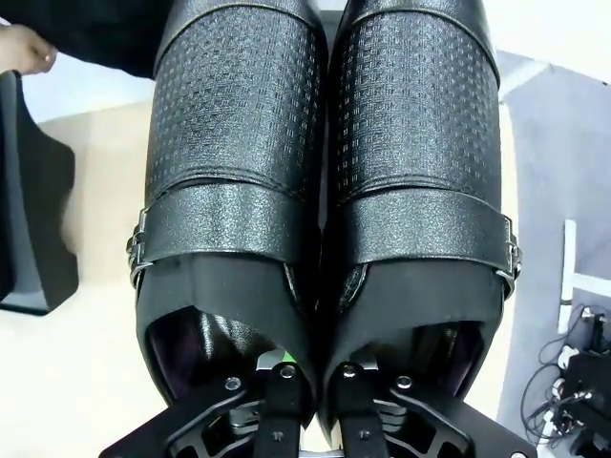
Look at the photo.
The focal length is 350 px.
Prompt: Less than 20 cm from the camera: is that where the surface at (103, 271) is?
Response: No.

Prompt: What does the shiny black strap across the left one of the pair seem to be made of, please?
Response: It seems to be made of leather or imitation leather.

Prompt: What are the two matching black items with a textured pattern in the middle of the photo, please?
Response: A pair of black shoes

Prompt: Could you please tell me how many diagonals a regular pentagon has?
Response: Five diagonals

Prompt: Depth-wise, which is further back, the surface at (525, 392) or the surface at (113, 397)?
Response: The surface at (525, 392).

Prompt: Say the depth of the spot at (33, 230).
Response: 26.4 cm.

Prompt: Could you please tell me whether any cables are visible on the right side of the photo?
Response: Yes, there are some dark cables near the lower right.

